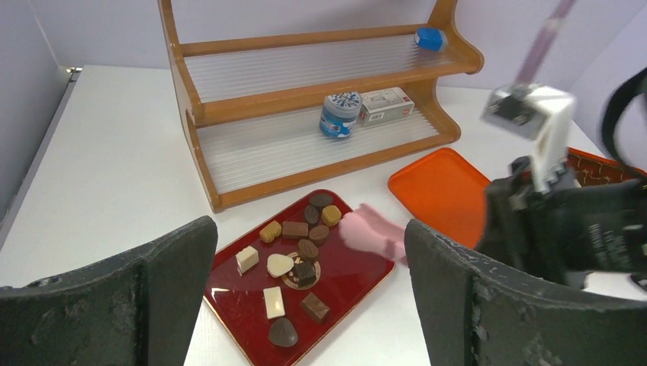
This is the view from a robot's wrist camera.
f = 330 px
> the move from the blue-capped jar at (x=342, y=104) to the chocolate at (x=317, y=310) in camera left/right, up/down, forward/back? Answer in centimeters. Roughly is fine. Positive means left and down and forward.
(4, 29, -15)
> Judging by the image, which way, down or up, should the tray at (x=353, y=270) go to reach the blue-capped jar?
up
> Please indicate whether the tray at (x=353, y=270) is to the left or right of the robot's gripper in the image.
right
